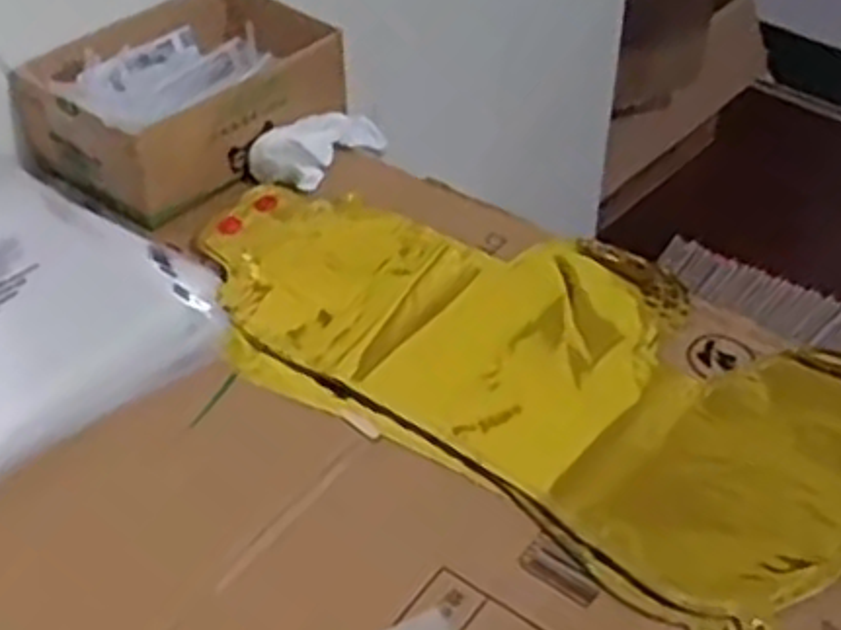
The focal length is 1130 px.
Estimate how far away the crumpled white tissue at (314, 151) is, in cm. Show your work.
Opposite edges: (248, 174), (381, 131)
True span ~ 9.4 cm
Span in pixels = sqrt((381 - 248)**2 + (174 - 131)**2) = 140 px
Depth = focal length * true span / span in pixels = 1130 * 9.4 / 140 = 75.9 cm
